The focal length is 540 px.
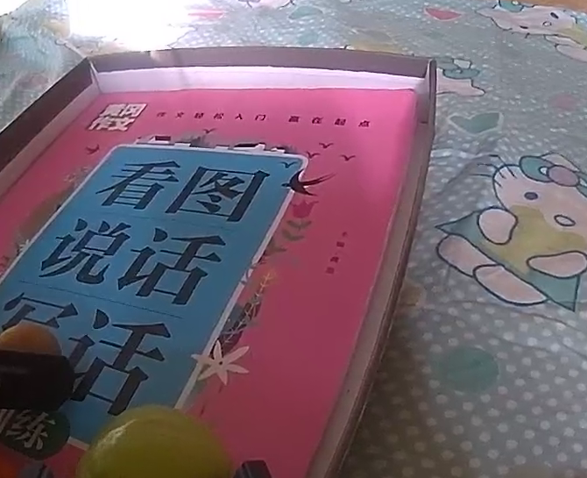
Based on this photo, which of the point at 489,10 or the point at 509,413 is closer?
the point at 509,413

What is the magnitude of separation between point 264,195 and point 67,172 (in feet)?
0.39

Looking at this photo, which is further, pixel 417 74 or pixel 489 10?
pixel 489 10

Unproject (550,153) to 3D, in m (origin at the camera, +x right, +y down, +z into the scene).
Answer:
(0.140, -0.050, 0.265)

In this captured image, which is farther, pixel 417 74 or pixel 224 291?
pixel 417 74

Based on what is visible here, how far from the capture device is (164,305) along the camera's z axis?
198 millimetres

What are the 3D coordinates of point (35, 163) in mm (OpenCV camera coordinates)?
(-150, -49, 293)

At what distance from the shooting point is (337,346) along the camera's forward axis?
0.586ft

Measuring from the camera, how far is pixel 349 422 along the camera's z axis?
0.14 m

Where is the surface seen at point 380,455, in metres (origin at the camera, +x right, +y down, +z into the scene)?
(0.029, 0.064, 0.155)

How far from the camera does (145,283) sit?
20.7 centimetres

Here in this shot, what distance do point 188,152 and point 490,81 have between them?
0.20 metres

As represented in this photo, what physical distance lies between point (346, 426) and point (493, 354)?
0.240 feet

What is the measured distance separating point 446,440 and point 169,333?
103 millimetres

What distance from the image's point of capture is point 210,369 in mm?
175

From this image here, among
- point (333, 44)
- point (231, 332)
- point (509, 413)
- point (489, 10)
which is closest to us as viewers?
point (509, 413)

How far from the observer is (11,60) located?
453 mm

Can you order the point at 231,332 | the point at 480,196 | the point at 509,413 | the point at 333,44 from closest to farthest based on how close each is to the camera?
the point at 509,413, the point at 231,332, the point at 480,196, the point at 333,44

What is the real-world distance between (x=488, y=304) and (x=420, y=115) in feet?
0.33

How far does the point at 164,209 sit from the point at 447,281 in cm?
12.9

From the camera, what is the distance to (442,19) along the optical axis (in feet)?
1.35

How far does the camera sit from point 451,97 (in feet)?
1.02

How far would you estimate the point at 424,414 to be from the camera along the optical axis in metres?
0.16
